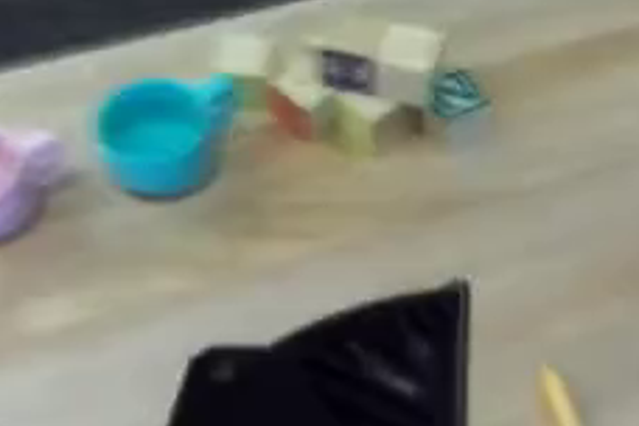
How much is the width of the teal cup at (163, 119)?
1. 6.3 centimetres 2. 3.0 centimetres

1

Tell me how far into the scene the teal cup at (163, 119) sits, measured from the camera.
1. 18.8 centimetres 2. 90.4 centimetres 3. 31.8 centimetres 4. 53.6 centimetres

4

